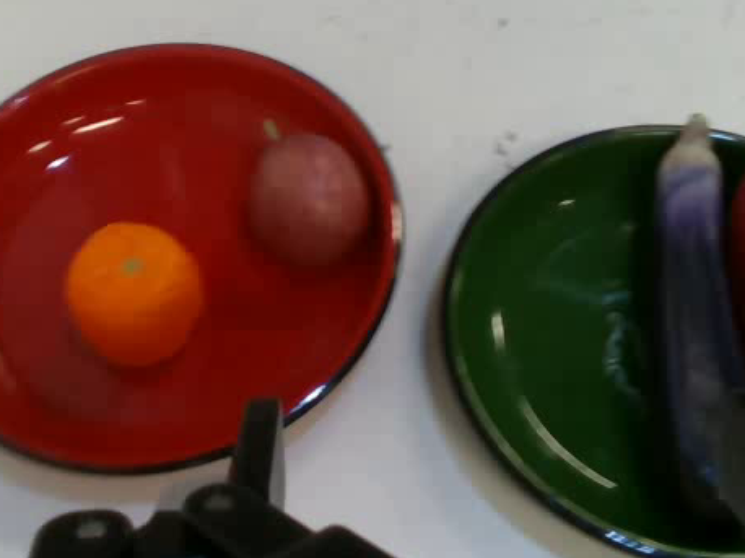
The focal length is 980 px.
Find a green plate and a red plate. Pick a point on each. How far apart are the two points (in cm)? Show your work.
Green plate: pixel (544, 332), depth ≈ 46.8 cm
Red plate: pixel (5, 350), depth ≈ 46.8 cm
Offset across the image ≈ 25.5 cm
Depth offset = 46.8 − 46.8 = 0.0 cm
Distance = √(offset across the image² + depth offset²) = √(25.5² + 0.0²) = 25.5 cm
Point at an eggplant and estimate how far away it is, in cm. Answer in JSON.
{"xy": [693, 267], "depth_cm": 45.0}
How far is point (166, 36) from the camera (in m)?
0.586
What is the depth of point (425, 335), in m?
0.483
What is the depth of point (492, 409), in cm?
43.3
